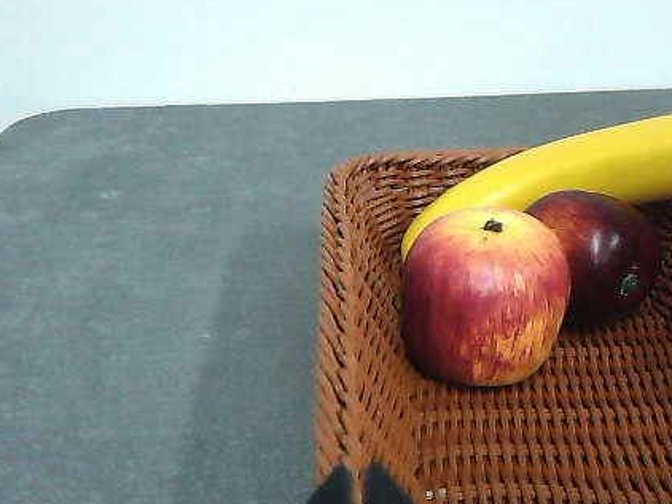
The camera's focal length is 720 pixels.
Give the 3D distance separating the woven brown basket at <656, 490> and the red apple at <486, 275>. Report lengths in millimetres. Close to 101 mm.
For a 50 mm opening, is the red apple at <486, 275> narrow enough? No
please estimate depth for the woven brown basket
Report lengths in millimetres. I'd say 268 mm.
